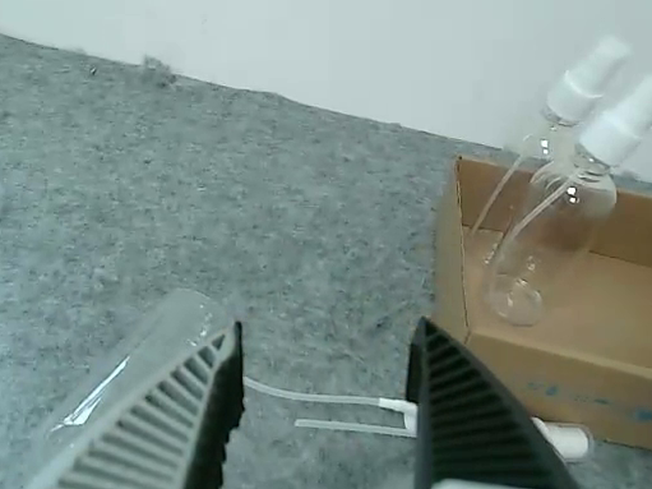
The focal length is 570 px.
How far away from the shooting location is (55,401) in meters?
0.254

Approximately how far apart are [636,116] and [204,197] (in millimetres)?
246

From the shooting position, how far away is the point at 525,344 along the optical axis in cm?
24.9

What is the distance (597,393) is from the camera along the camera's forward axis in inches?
10.25

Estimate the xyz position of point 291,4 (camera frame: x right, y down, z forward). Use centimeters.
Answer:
(-2.6, -18.3, 44.1)

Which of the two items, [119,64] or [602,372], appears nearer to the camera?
[602,372]

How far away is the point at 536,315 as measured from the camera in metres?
0.343

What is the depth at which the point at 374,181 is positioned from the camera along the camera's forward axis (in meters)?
0.420

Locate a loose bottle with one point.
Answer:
[157,333]

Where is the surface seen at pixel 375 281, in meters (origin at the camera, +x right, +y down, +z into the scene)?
(0.030, 0.022, 0.344)

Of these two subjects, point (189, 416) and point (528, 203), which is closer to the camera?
point (189, 416)

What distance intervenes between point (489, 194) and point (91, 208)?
0.250 meters

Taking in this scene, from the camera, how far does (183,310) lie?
302 millimetres

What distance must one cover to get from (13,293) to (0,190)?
3.48 inches

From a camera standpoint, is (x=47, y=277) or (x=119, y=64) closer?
(x=47, y=277)

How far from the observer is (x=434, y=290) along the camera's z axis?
13.61 inches

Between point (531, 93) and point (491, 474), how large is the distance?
419 millimetres

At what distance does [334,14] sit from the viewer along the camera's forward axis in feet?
1.446
